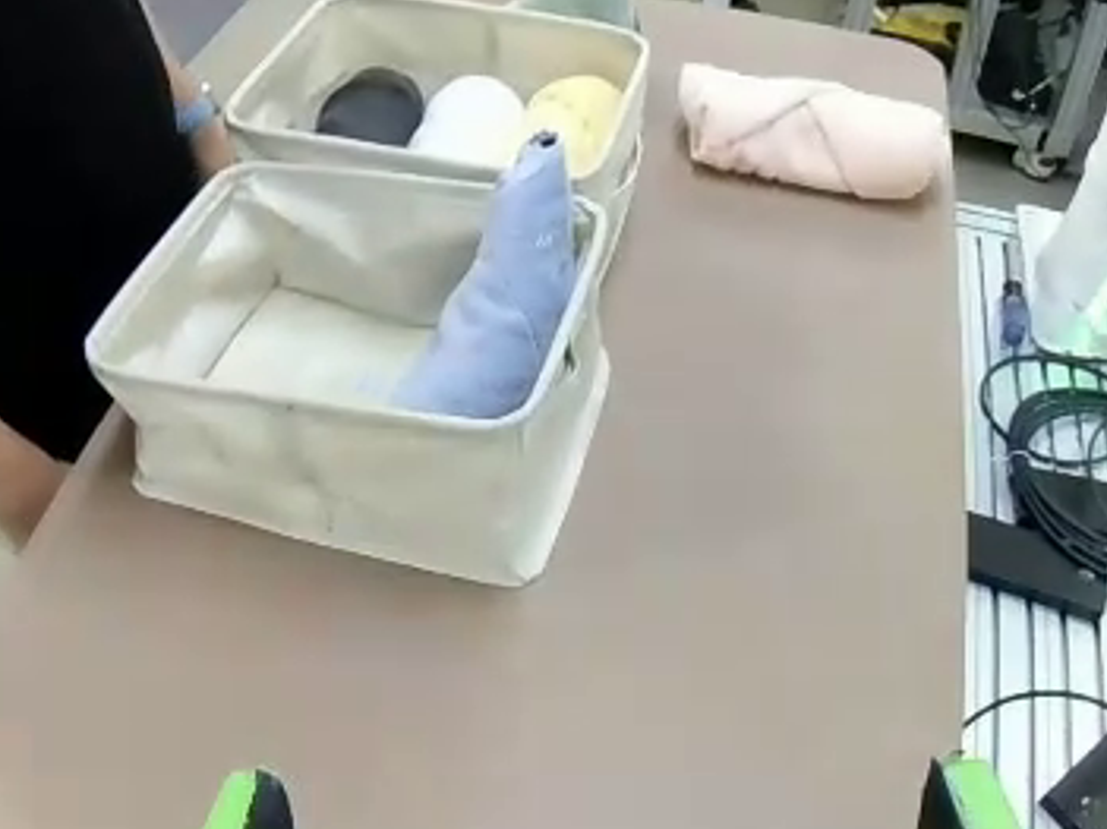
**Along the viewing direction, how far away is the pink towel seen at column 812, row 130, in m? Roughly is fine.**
0.93 m

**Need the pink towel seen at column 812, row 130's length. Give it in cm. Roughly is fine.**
24 cm

